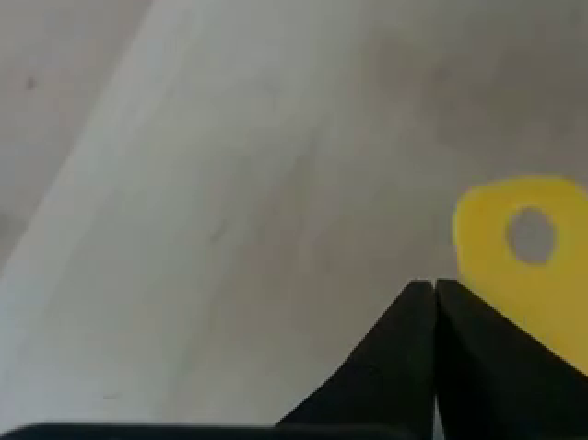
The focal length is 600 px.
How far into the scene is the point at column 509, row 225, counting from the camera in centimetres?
11.4 centimetres
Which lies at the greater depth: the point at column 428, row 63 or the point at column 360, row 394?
the point at column 428, row 63
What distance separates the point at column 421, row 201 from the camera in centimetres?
15.2 centimetres
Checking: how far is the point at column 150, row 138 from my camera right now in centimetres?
14.6 centimetres
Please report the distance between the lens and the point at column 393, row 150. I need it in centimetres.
15.1 centimetres
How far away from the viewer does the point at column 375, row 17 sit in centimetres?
14.8 centimetres
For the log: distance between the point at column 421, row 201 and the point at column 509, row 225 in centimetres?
4.0 centimetres
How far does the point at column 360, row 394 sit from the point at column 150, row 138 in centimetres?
9.9 centimetres
